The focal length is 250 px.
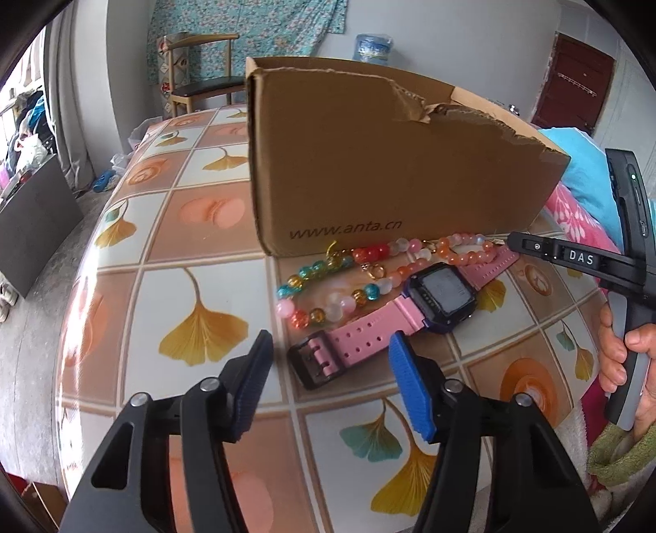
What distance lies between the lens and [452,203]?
0.163m

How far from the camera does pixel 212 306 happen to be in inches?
5.28

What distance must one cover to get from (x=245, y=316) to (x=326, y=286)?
5.1 centimetres

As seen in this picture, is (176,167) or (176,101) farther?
(176,101)

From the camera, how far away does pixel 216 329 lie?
0.126 meters

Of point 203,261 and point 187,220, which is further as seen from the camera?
point 187,220

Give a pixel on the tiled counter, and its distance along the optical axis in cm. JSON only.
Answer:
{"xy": [197, 279], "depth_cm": 14.4}

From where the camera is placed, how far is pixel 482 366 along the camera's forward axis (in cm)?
12.8

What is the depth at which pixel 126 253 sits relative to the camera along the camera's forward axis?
0.481 ft

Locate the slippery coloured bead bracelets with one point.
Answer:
[369, 263]

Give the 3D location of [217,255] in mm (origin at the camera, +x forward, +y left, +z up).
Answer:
(158, 74, 14)

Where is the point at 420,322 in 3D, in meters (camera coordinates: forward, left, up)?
(0.131, -0.050, -0.025)

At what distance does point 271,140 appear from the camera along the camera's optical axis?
0.323 ft

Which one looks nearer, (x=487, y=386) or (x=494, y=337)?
(x=487, y=386)

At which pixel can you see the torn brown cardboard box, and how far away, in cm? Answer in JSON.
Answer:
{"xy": [394, 164], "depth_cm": 12.6}

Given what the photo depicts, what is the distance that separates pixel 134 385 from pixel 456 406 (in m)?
0.148

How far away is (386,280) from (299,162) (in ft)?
0.284

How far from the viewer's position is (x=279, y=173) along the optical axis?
11.3 cm

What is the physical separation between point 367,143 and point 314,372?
0.372 feet

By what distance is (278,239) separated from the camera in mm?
148

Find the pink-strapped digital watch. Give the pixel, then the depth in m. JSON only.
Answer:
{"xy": [445, 295], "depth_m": 0.139}
